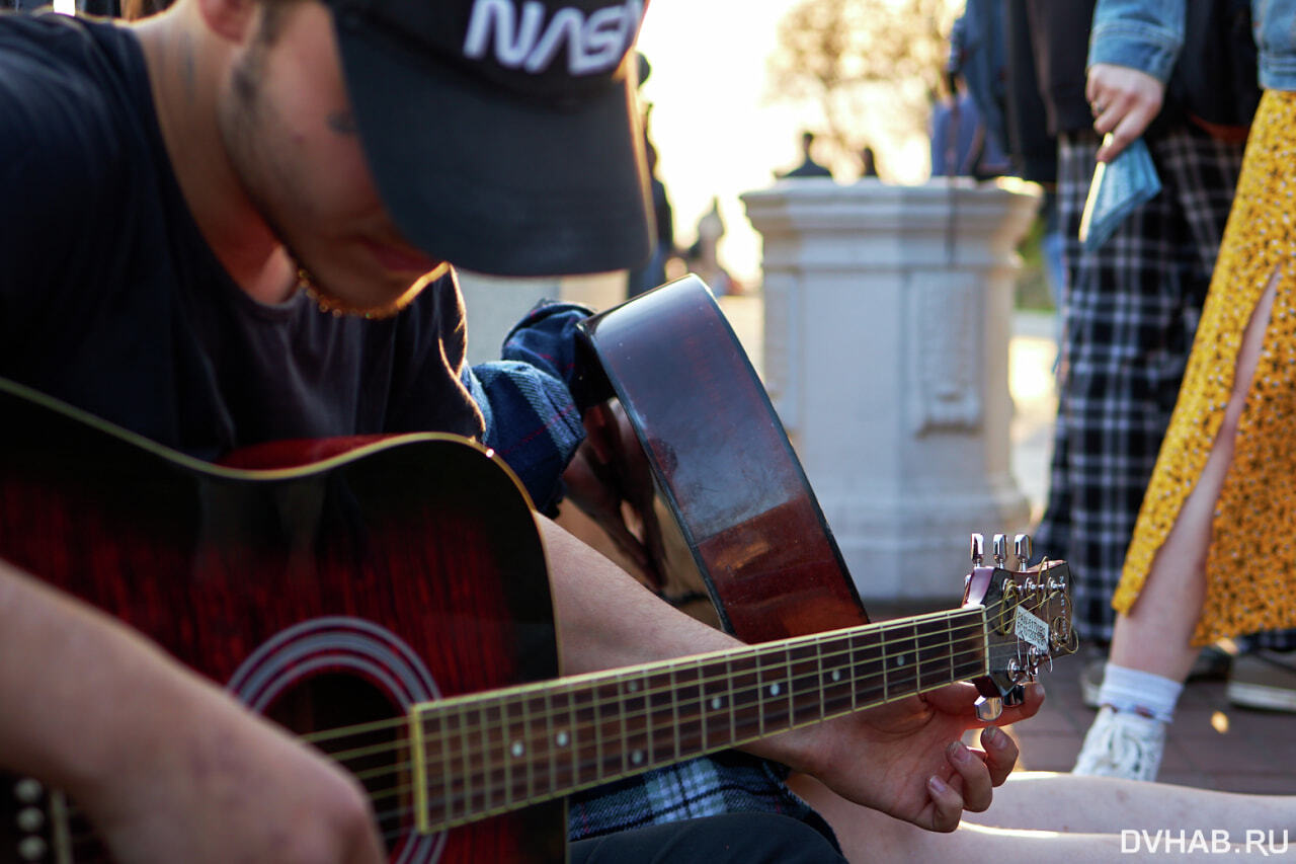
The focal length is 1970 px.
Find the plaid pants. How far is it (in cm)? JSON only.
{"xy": [1125, 351], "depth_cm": 288.8}
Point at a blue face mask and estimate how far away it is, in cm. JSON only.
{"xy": [1118, 192], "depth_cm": 253.4}
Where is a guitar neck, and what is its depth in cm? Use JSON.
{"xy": [670, 712], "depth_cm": 154.2}
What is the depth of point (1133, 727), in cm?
232.2
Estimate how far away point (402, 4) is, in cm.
135.1
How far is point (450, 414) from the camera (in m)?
1.735
